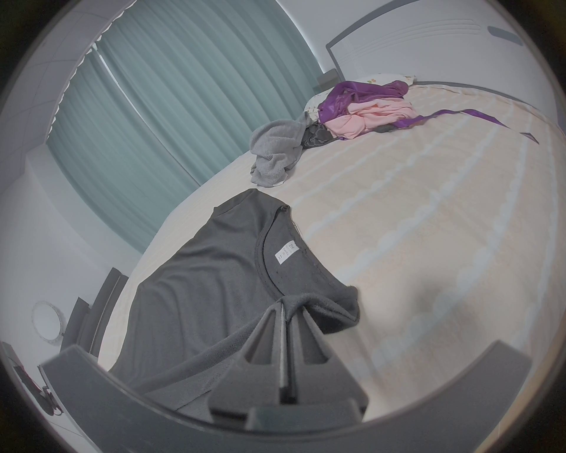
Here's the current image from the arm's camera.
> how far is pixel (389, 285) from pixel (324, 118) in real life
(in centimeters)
43.2cm.
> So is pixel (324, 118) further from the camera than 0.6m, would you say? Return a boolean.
False
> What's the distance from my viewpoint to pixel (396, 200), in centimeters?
15.8cm.
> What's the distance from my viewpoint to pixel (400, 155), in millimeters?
202mm.
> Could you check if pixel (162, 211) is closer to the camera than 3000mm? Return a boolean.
True
